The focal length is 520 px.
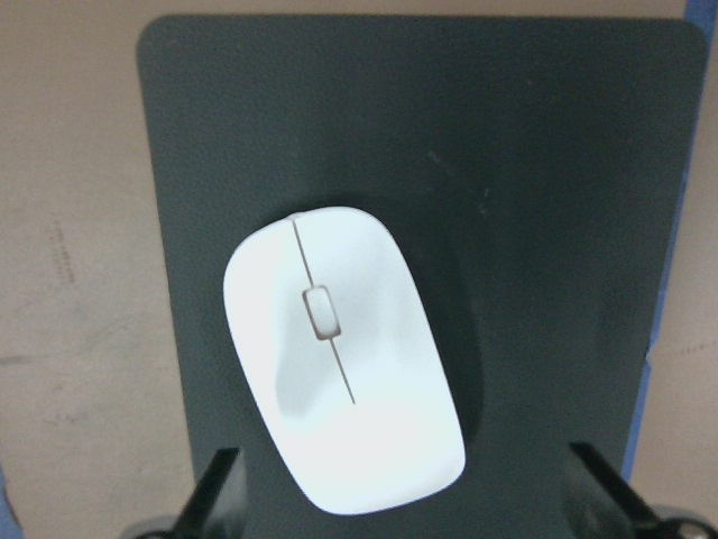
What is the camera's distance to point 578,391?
190mm

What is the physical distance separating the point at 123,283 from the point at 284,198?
0.060 meters

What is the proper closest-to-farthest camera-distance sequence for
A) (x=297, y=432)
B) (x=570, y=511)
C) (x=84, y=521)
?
(x=570, y=511)
(x=297, y=432)
(x=84, y=521)

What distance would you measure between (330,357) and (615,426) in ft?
0.388

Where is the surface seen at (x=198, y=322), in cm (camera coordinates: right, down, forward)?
(-5.6, 1.9, 17.4)

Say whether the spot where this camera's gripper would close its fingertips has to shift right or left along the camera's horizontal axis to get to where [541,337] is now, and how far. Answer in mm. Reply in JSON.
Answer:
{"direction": "right", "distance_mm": 51}

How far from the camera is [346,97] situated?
15.2 cm

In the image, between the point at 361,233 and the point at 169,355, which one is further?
the point at 169,355

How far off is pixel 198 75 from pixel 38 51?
0.145 ft

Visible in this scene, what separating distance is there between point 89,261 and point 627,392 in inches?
7.61

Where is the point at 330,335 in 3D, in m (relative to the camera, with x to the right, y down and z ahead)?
(-0.010, 0.020, 0.153)

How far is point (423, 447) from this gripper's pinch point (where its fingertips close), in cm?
1.3

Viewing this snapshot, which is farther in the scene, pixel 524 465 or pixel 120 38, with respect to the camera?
pixel 524 465

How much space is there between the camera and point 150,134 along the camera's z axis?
0.501 feet

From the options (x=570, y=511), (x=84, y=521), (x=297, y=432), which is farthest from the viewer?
(x=84, y=521)

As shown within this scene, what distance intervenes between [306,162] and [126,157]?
5.4 cm

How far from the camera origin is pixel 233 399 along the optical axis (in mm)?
185

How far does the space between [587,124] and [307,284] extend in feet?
0.320

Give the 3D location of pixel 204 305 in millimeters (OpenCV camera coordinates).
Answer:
(-53, 13, 172)

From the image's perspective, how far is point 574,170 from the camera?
0.532ft

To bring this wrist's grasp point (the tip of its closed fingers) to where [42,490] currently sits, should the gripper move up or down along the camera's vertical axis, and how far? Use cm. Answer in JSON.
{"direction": "down", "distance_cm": 2.4}

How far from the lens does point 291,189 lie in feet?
0.525

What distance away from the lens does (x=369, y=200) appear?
0.533 feet

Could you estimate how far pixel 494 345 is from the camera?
182mm

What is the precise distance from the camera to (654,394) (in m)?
0.193

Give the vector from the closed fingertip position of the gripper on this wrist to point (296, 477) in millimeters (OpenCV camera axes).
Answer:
(-34, 10, 11)
